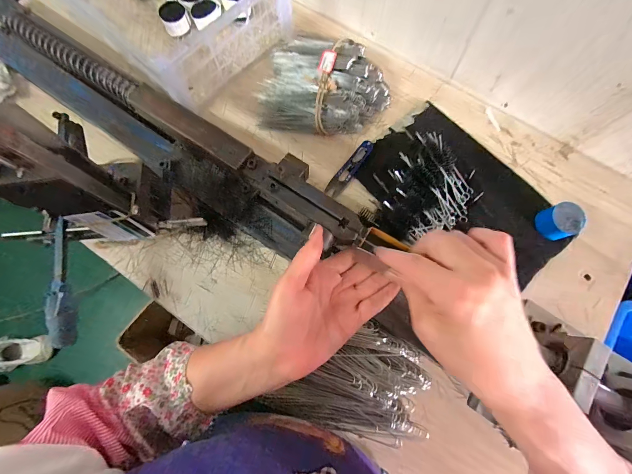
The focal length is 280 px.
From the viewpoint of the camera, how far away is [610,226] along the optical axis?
0.45 metres

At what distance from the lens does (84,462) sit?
21.8 centimetres

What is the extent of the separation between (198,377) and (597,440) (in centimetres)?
29.8

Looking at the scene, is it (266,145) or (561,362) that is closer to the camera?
(561,362)

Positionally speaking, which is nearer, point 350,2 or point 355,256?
point 355,256

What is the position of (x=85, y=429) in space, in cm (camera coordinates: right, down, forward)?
(-18.6, 15.5, 23.0)

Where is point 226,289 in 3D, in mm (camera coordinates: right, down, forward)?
(-135, 79, 429)

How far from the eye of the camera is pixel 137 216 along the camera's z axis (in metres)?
0.33

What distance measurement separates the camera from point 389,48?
529mm

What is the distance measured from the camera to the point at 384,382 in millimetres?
344

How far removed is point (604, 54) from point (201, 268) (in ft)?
2.03

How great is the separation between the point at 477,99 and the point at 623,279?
1.204 ft

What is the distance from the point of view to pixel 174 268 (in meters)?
0.43

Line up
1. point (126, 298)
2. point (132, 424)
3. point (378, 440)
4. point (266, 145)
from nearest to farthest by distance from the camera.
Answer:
point (132, 424), point (378, 440), point (266, 145), point (126, 298)

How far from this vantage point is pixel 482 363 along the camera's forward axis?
0.18 m

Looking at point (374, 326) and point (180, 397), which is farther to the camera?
point (374, 326)

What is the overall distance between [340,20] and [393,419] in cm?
66.6

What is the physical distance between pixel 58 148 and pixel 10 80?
1.474 feet

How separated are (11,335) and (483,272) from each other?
1529 mm

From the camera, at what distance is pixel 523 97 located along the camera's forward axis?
46.6cm

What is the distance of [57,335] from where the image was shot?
33.9cm

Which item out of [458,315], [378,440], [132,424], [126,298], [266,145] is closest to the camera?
[458,315]

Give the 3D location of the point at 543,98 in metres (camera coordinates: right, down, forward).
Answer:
(0.360, -0.219, 0.451)
